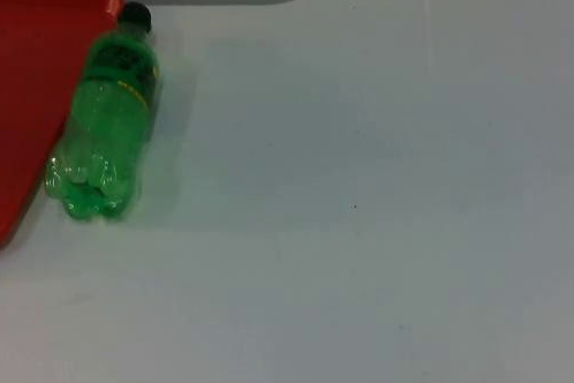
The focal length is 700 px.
Would you mind estimating how wide the green bottle at pixel column 92, row 163 is? Reply in plain English. To grasp the green bottle at pixel column 92, row 163, the gripper must open about 6.2 cm.
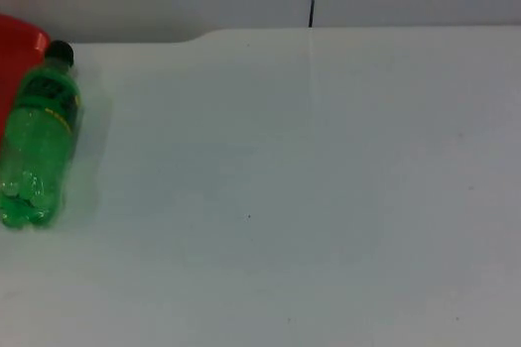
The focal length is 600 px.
Would you mind estimating how wide the bottle at pixel column 23, row 182 is? Reply in plain English. To grasp the bottle at pixel column 23, row 182, the gripper must open about 6.2 cm.
